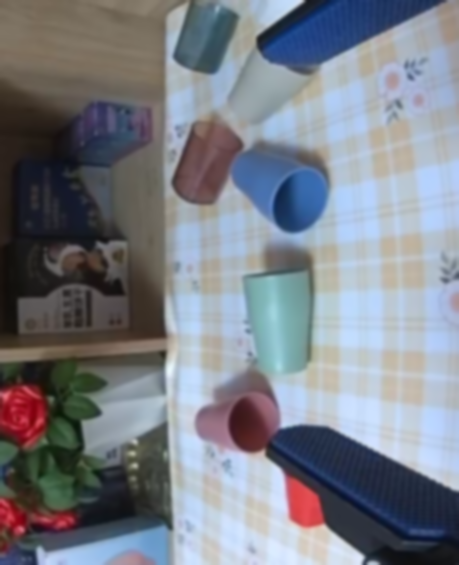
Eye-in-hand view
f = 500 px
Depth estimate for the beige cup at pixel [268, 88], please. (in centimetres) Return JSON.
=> {"value_cm": 50.8}
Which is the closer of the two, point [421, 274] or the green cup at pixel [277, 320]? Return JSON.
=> {"value": "point [421, 274]"}
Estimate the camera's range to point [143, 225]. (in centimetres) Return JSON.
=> {"value_cm": 88.9}
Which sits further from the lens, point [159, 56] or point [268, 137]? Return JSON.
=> {"value": "point [159, 56]"}
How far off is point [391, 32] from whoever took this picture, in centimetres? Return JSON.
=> {"value_cm": 42.3}
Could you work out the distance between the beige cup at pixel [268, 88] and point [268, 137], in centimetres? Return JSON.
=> {"value_cm": 8.1}
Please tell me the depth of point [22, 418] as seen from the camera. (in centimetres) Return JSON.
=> {"value_cm": 56.1}
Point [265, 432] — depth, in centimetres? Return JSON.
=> {"value_cm": 57.9}
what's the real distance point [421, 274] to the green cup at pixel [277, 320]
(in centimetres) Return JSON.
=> {"value_cm": 15.3}
